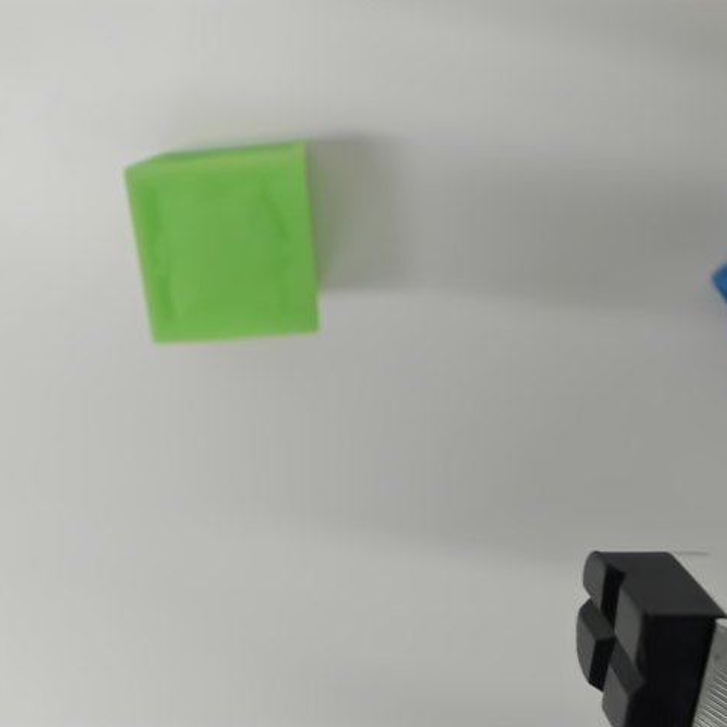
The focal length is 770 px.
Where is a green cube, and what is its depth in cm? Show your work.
Location: (223, 223)
Opposite edges: (214, 151), (230, 336)
Size in the image = √((230 − 214)² + (336 − 151)²) = 186 px
True size ≈ 5.5 cm
Distance from the camera = focal length × true size ÷ size in the image = 770 × 5.5 ÷ 186 = 22.8 cm
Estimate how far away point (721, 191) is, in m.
0.274
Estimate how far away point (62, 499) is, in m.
0.315
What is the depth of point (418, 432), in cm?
30.3
